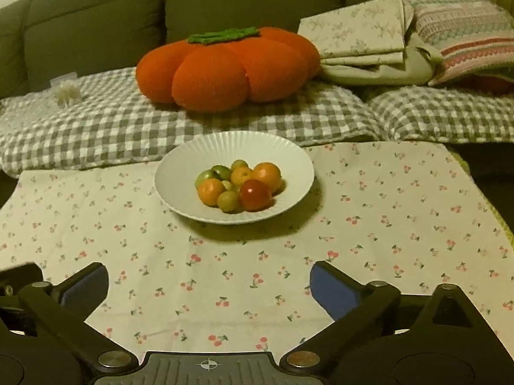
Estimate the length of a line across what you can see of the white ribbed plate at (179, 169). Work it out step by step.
Actual size ≈ 21.1 cm
Opposite edges: (155, 183), (314, 171)
Size in pixels = √((314 - 155)² + (183 - 171)²) = 159 px
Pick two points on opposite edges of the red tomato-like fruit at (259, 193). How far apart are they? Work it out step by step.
Actual size ≈ 3.8 cm
Opposite edges: (239, 197), (271, 192)
Size in pixels = √((271 - 239)² + (197 - 192)²) = 32 px
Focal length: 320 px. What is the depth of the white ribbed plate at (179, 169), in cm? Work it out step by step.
Depth = focal length · actual size / size in pixels = 320 · 21.1 / 159 = 42.5 cm
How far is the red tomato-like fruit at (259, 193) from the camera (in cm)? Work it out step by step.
Depth = focal length · actual size / size in pixels = 320 · 3.8 / 32 = 38.0 cm
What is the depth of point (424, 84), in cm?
56.6
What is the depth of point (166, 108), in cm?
59.1
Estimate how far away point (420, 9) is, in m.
0.552
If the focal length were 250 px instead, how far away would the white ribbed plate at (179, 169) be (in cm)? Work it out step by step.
Depth = focal length · actual size / size in pixels = 250 · 21.1 / 159 = 33.2 cm
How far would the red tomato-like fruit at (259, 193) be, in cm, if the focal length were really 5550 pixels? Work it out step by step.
Depth = focal length · actual size / size in pixels = 5550 · 3.8 / 32 = 659.1 cm
